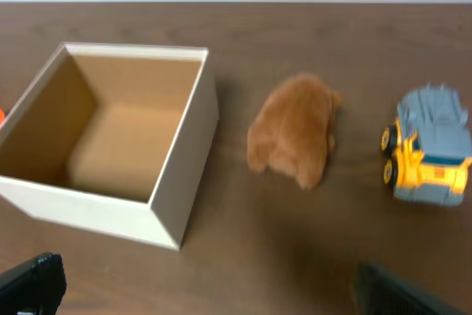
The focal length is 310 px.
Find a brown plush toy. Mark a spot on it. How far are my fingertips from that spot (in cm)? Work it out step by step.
Where the fingertips would meet: at (205, 281), depth ~ 9.5 cm
Brown plush toy: at (290, 135), depth ~ 29.0 cm
Ahead = object depth - fingertip depth = 29.0 - 9.5 = 19.5 cm
Right of the fingertips ~ 7.9 cm
Down from the fingertips ~ -6.5 cm
Straight-line distance = sqrt(ahead**2 + right**2 + down**2) = sqrt(19.5**2 + 7.9**2 + (-6.5)**2) = 22.0 cm
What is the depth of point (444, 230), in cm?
29.0
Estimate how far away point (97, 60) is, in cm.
37.5
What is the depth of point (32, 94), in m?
0.337
